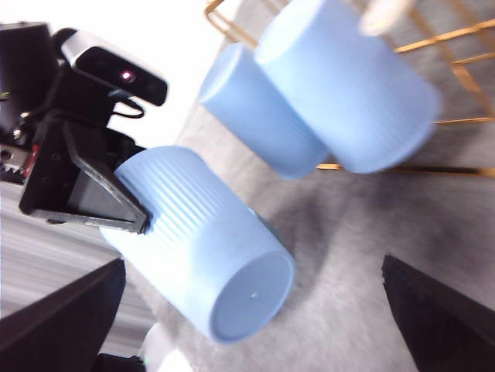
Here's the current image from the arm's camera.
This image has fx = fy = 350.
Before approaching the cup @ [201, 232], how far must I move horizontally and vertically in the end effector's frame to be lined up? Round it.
3 centimetres left, 3 centimetres down

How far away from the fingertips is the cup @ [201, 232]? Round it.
10 centimetres

